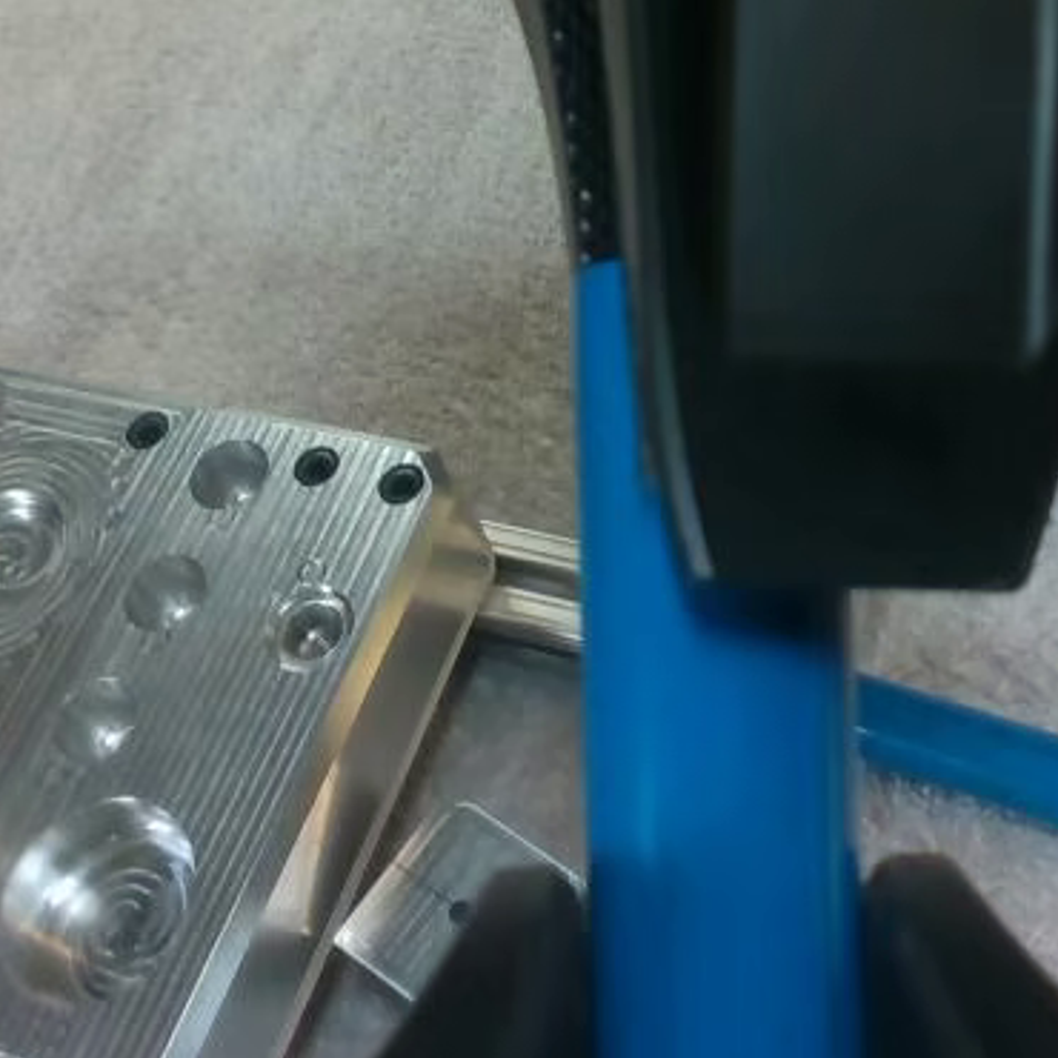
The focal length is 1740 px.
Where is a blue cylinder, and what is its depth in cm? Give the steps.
Position in the image: (719, 742)
Endpoints: (587, 692), (853, 686)
Apparent span = √((853 − 587)² + (692 − 686)²) = 266 px
Physical span ≈ 1.5 cm
Distance = focal length × physical span / apparent span = 1740 × 1.5 / 266 = 9.8 cm
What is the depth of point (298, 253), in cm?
50.4
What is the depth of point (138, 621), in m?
0.375
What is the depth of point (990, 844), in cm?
36.6
